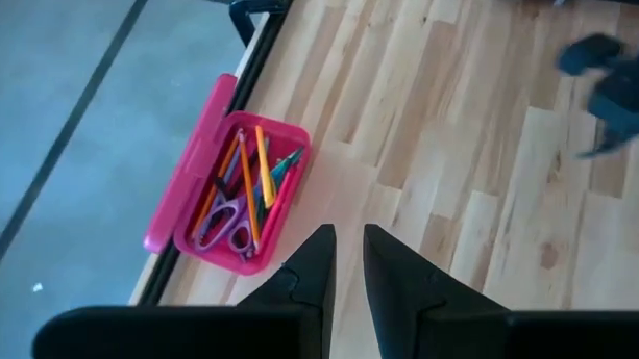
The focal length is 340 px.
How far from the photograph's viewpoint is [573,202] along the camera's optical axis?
433 millimetres

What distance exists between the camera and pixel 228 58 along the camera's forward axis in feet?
5.32

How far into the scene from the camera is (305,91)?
0.54 m

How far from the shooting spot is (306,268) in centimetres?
7.4

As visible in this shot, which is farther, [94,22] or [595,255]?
[94,22]

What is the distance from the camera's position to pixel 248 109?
54.9 cm

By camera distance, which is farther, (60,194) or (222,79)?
(60,194)

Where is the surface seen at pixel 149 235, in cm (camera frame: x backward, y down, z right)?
(-34.1, 5.7, -17.2)

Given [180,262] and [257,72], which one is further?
[257,72]

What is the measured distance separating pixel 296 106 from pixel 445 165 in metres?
0.24

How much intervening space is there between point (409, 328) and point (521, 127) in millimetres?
498

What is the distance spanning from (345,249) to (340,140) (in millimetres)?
161

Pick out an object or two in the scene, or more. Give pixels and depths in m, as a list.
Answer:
- box (200, 176): 0.357 m

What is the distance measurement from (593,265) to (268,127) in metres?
0.47

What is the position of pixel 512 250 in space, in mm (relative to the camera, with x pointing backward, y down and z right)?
(-428, 91, 248)

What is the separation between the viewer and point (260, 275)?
0.47 metres

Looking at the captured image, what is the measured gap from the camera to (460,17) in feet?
1.77

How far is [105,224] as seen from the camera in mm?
1455
